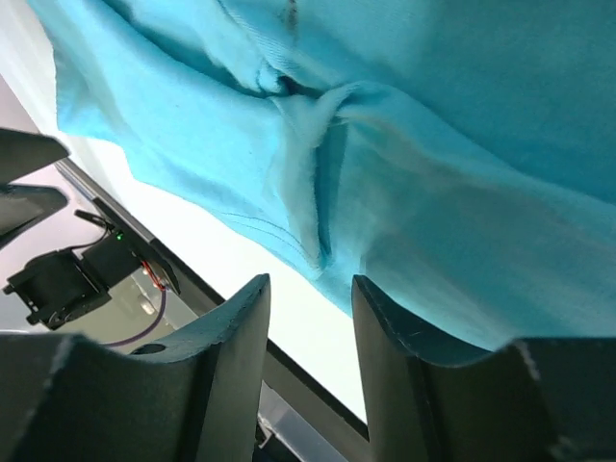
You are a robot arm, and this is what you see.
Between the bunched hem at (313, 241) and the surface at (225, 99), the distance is 5.9 cm.
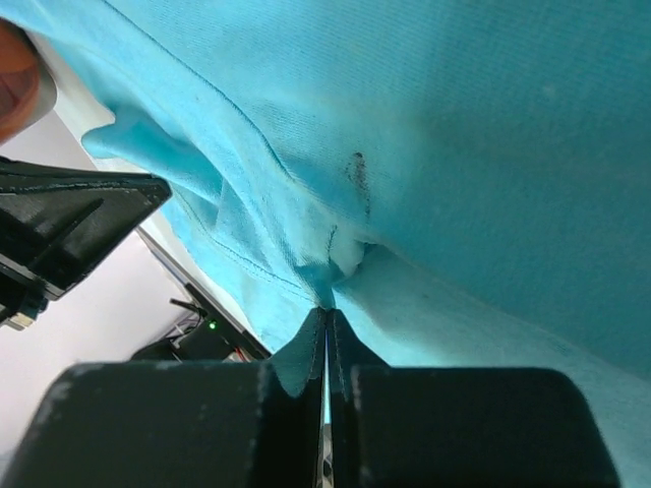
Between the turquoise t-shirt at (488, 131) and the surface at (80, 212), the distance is 22.3 cm.
